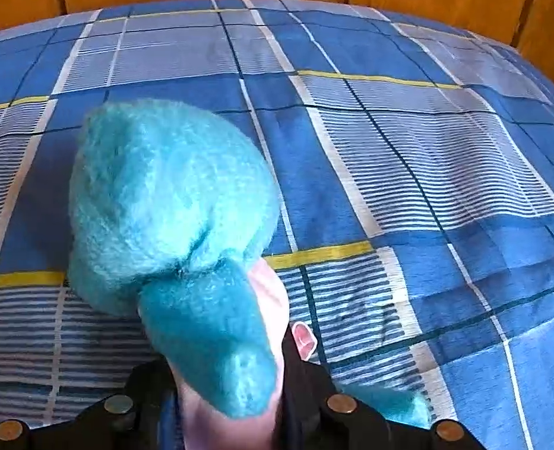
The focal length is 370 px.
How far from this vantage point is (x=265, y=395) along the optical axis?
0.076 m

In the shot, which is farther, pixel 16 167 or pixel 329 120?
pixel 329 120

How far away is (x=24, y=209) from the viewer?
14.7 cm

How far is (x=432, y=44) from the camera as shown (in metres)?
0.367

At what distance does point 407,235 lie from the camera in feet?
0.547

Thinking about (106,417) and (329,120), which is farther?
(329,120)

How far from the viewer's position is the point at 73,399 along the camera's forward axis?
97 millimetres

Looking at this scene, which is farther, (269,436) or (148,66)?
(148,66)

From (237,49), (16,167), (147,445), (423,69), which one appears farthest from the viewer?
(423,69)

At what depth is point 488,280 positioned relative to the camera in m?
0.154

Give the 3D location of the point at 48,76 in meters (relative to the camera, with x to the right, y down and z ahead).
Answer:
(-0.178, -0.122, 0.233)

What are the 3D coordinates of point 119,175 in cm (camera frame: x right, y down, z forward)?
(-3.6, -1.2, 7.9)

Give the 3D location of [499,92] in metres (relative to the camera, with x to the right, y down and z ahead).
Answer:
(0.238, -0.139, 0.315)

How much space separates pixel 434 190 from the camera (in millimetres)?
193

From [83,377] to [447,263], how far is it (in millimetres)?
159

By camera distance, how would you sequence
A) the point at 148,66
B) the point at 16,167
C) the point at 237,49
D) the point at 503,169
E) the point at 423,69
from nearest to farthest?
1. the point at 16,167
2. the point at 503,169
3. the point at 148,66
4. the point at 237,49
5. the point at 423,69

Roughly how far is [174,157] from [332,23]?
0.347 meters

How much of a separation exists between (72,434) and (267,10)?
413mm

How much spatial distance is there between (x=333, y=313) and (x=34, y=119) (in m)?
0.218

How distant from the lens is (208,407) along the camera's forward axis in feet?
0.251

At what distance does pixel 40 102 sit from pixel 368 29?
13.22 inches

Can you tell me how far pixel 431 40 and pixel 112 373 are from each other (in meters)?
0.459

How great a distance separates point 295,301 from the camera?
136 mm
